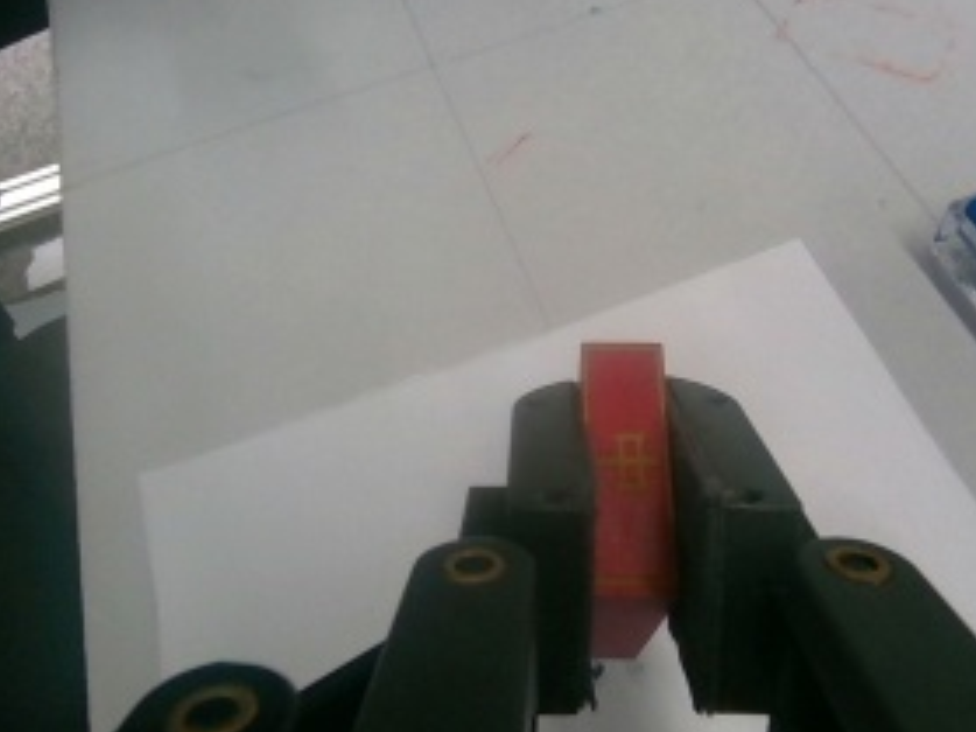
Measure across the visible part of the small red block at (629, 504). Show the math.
Physical span ≈ 4.2 cm
Opposite edges: (622, 343), (636, 654)
Span in the image = √((636 − 622)² + (654 − 343)²) = 311 px
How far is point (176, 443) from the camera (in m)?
0.166
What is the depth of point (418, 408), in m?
0.160
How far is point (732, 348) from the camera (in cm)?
15.9
